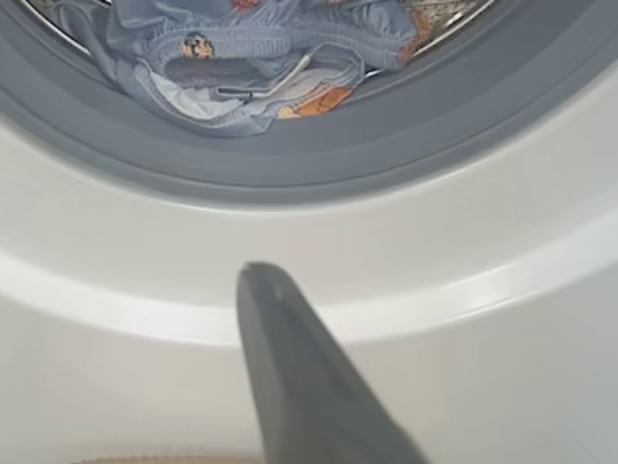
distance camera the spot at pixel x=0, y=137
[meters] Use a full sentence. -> Measured from the camera, the spot at pixel x=0, y=137 is 0.317 m away.
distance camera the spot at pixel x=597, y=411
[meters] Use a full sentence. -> Measured from the camera, the spot at pixel x=597, y=411 is 0.458 m away.
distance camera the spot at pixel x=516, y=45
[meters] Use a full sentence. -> Measured from the camera, the spot at pixel x=516, y=45 is 0.344 m away.
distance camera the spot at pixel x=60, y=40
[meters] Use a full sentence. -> Measured from the camera, the spot at pixel x=60, y=40 is 0.334 m away.
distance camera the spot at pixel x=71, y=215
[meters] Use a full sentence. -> Measured from the camera, the spot at pixel x=71, y=215 is 0.350 m away.
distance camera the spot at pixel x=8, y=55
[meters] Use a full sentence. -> Measured from the camera, the spot at pixel x=8, y=55 is 0.293 m away.
